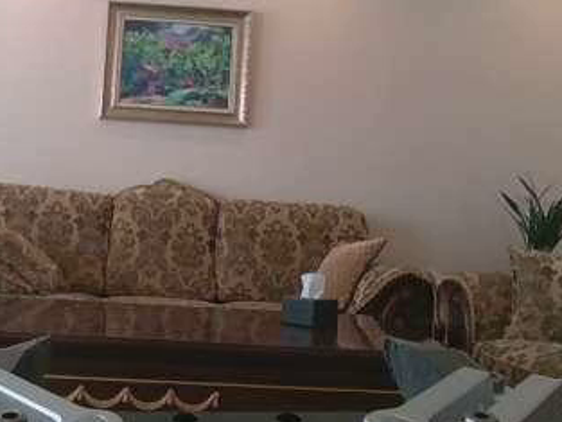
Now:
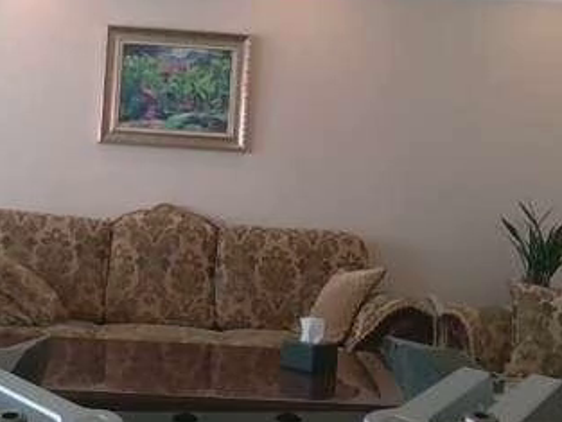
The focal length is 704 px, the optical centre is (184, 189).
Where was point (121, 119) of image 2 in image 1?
[122, 95]
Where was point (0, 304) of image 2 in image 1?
[2, 273]
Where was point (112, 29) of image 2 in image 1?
[113, 5]
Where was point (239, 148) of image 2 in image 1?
[240, 123]
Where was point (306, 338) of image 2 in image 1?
[306, 294]
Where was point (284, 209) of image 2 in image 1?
[285, 184]
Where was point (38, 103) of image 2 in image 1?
[39, 79]
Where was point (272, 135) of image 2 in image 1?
[272, 111]
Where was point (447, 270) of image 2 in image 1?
[448, 246]
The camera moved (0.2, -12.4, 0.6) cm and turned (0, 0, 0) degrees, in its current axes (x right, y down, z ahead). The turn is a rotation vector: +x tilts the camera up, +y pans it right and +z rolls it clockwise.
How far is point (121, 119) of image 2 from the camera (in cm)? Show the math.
In image 1: (122, 95)
Lens distortion: small
With the camera's turn undone = (122, 95) rotated by (0, 0, 0) degrees = (122, 95)
Parallax in y = 95 − 119 = -24 px
Pixels from centre = 95 − 189 = -94 px
Depth = (focal length × move down − pixels from centre × move ahead) / parallax = (704 × (-12.4) − (-94) × 0.6) / (-24) = (-8729.6 − (-56.4)) / (-24) = -8673.2 / (-24) = 361.4 cm
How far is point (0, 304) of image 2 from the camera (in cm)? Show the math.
In image 1: (2, 273)
Lens distortion: small
With the camera's turn undone = (2, 273) rotated by (0, 0, 0) degrees = (2, 273)
Parallax in y = 273 − 304 = -31 px
Pixels from centre = 273 − 189 = 84 px
Depth = (focal length × move down − pixels from centre × move ahead) / parallax = (704 × (-12.4) − 84 × 0.6) / (-31) = (-8729.6 − 50.4) / (-31) = -8780 / (-31) = 283.2 cm
